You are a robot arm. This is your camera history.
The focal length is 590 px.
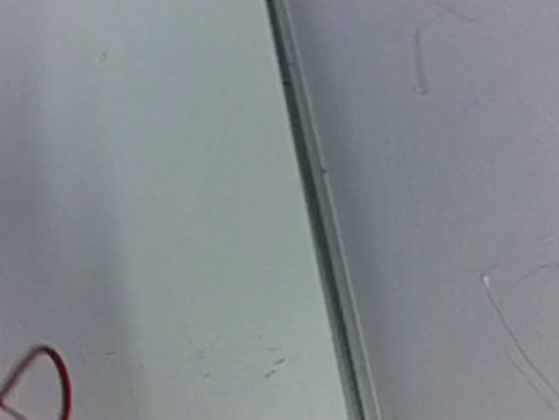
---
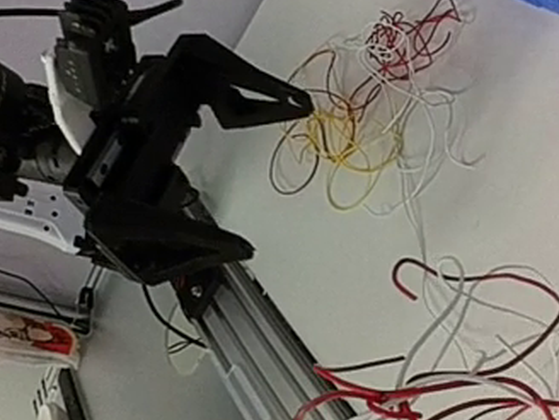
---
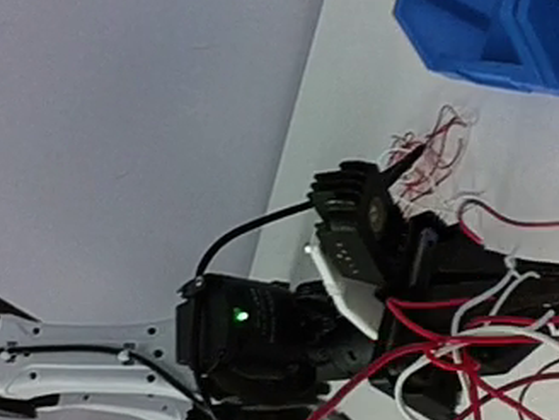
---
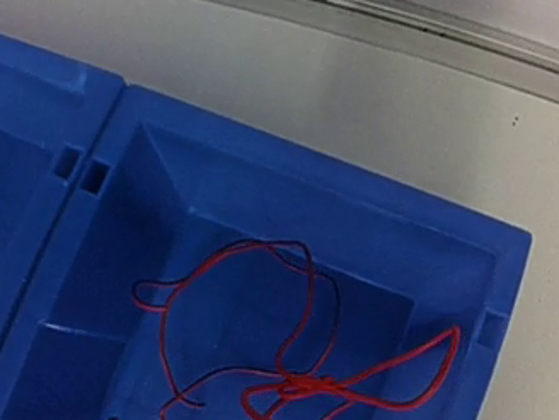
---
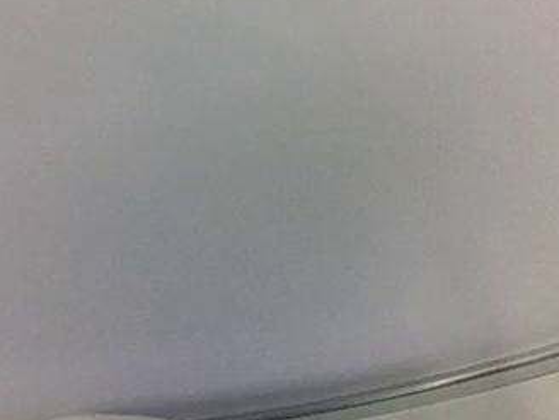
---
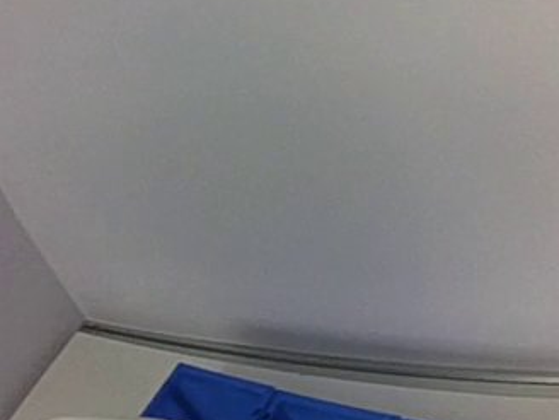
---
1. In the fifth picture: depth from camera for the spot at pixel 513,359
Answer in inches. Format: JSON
{"result_in": 26.6}
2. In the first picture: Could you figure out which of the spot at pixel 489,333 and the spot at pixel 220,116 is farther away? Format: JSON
{"result": "spot at pixel 220,116"}
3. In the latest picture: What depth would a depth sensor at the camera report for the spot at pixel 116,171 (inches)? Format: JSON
{"result_in": 30.0}
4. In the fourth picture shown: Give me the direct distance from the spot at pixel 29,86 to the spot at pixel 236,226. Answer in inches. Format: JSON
{"result_in": 4.9}
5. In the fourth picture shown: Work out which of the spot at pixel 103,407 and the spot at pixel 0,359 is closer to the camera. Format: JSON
{"result": "spot at pixel 0,359"}
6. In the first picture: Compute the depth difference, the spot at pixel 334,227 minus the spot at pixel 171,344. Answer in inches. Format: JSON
{"result_in": 3.3}
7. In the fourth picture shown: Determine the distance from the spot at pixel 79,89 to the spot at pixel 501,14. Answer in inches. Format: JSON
{"result_in": 10.6}
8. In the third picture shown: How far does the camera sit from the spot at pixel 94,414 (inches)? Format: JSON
{"result_in": 33.0}
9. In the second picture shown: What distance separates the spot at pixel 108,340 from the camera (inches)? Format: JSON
{"result_in": 34.0}
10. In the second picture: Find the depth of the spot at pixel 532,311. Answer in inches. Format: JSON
{"result_in": 15.2}
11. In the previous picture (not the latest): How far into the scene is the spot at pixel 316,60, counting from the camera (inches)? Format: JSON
{"result_in": 18.7}
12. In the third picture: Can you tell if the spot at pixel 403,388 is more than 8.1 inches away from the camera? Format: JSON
{"result": true}
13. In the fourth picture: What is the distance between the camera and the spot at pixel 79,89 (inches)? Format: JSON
{"result_in": 7.9}
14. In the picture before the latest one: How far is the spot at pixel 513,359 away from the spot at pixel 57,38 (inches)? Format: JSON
{"result_in": 24.5}
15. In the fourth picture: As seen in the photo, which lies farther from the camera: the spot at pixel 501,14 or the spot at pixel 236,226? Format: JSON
{"result": "spot at pixel 501,14"}
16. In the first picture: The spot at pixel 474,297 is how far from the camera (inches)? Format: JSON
{"result_in": 12.9}
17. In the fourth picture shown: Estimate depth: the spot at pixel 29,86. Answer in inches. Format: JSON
{"result_in": 8.4}
